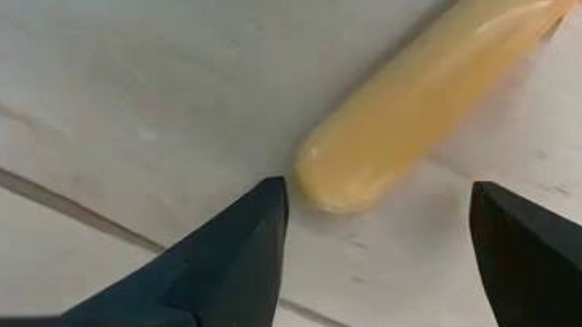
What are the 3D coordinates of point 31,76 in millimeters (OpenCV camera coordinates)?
(-47, -16, 100)

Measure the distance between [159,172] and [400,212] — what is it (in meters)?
0.049

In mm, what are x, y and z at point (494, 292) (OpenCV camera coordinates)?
(38, 24, 95)

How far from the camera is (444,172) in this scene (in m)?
0.107

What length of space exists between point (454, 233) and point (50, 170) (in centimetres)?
8.2

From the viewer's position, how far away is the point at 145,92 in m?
0.101

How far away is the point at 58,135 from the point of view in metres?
0.103

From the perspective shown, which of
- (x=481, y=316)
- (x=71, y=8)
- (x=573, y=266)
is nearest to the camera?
(x=573, y=266)

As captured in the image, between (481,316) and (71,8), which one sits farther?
(481,316)

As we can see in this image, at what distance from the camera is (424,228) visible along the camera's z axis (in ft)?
0.362

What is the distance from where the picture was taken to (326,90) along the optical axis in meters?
0.101

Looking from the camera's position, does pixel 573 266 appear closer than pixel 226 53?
Yes

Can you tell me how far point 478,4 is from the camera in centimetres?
9.4

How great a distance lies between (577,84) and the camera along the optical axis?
0.102m

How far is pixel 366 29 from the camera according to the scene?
9.8 centimetres

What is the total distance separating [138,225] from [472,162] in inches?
2.71

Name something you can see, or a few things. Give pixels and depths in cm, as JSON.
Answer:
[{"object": "orange-handled spoon", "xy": [504, 37], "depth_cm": 9.4}]

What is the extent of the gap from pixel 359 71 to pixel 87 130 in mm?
53
